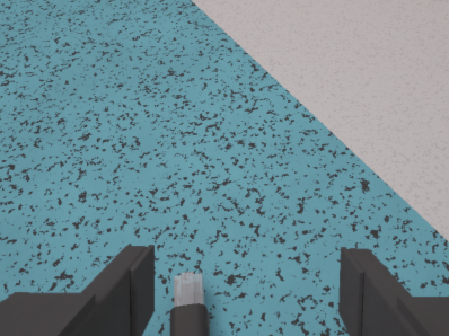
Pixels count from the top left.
In this image, the depth of pixel 93,159 is roughly 260 mm.
In this image, the depth of pixel 178,268 is roughly 210 mm.
From the viewpoint of this photo, pixel 374,210 is 218 mm away.
The camera sees pixel 342,88 at a depth of 277 mm.
The z-distance from the camera to pixel 432,162 is 233 mm.
Between pixel 193,201 and pixel 78,174, the distance is 68 mm.
